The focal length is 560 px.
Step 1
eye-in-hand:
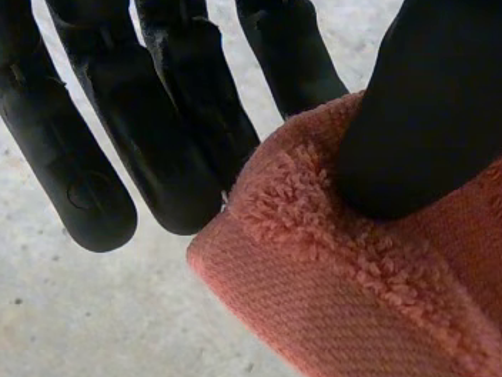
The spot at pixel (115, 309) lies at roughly twenty-six inches from the camera.
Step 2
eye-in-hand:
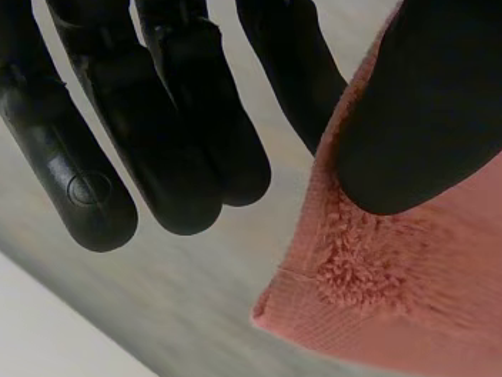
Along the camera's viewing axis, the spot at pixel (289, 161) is twenty-two inches out.
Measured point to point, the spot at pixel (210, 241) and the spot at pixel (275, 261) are three inches apart.
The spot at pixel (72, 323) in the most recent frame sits twenty-three inches from the camera.
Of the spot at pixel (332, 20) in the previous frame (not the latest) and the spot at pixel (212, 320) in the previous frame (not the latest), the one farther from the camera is the spot at pixel (332, 20) in the previous frame (not the latest).
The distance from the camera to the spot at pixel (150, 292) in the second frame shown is twenty-two inches.
